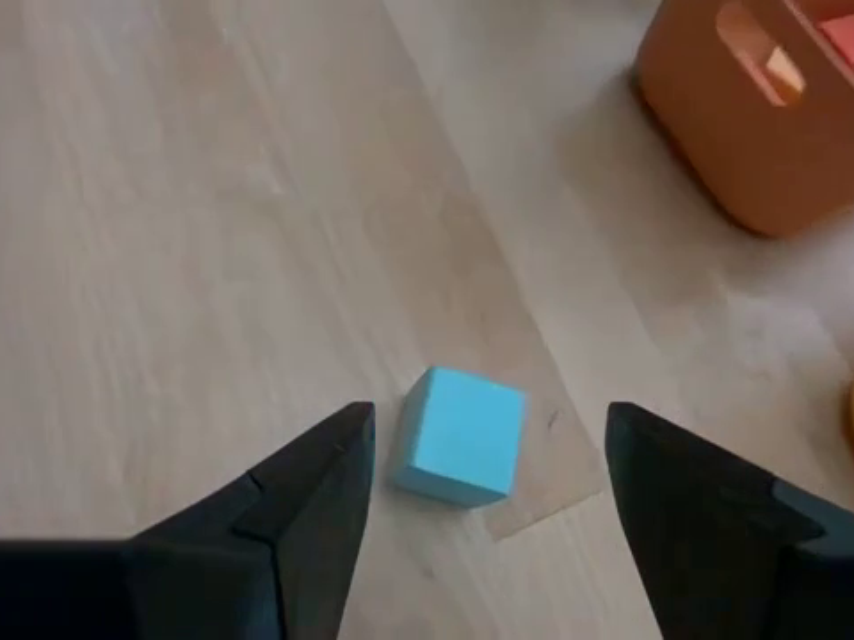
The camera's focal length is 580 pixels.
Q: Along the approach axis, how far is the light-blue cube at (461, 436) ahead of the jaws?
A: 0.040 meters.
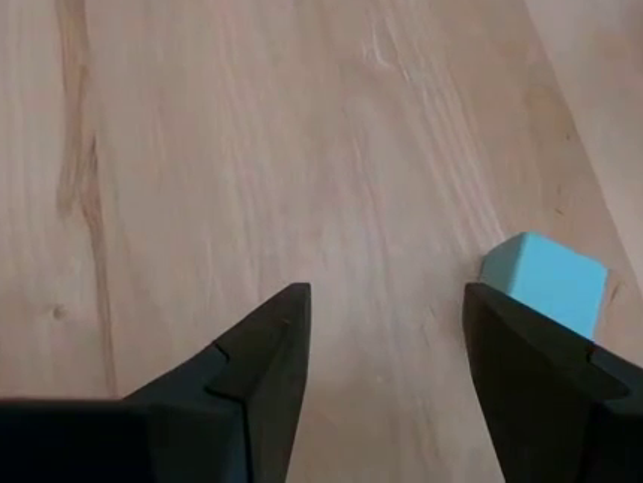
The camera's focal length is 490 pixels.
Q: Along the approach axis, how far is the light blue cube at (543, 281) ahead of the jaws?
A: 0.035 meters.
